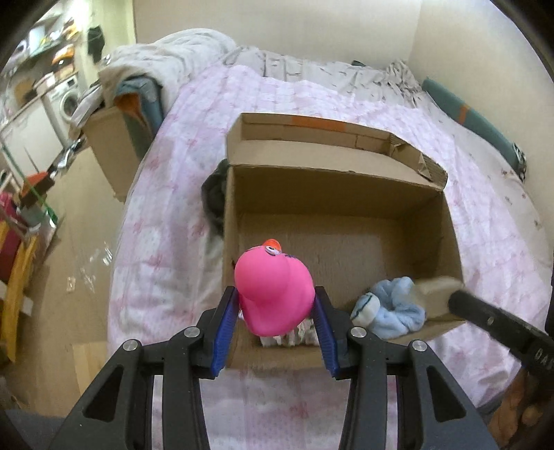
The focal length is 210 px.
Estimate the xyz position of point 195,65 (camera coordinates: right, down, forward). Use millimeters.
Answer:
(-253, -544, 484)

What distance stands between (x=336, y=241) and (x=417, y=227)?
14.0cm

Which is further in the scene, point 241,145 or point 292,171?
point 241,145

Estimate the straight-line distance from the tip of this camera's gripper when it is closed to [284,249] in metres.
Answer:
0.149

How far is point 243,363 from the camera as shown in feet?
0.477

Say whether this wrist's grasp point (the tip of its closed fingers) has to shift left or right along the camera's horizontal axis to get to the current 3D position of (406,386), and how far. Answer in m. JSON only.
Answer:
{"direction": "right", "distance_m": 0.046}

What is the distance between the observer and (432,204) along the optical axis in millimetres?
243

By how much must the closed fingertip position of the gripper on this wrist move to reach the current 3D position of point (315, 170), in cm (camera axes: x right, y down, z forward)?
(4.1, -9.9, 7.2)

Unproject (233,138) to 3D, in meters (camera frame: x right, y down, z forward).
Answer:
(-0.049, -0.114, 0.231)

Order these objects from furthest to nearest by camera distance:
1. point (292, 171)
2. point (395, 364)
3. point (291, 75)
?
point (291, 75)
point (292, 171)
point (395, 364)

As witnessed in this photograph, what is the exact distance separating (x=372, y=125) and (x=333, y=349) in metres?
0.682

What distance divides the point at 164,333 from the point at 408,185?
345mm

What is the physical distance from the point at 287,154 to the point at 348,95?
0.718 m

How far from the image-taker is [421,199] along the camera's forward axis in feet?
0.806

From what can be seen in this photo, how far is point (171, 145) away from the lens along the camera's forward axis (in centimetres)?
35.4

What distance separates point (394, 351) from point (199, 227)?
0.297 m

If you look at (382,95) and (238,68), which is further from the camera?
(382,95)

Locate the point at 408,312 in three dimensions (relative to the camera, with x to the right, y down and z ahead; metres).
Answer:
(0.153, 0.088, 0.198)

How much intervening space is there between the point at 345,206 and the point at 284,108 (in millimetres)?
472

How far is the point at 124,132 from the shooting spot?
529 mm

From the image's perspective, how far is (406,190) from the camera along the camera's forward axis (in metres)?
0.229

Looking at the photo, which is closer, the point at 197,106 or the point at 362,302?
the point at 362,302

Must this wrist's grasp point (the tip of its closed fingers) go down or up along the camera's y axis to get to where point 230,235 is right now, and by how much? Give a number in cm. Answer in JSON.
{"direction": "up", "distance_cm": 3.5}

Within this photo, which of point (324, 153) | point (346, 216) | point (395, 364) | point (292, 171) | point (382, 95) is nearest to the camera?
point (395, 364)

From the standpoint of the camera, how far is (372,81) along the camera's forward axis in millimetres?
952

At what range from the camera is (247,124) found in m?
0.324

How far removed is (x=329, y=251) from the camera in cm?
28.2
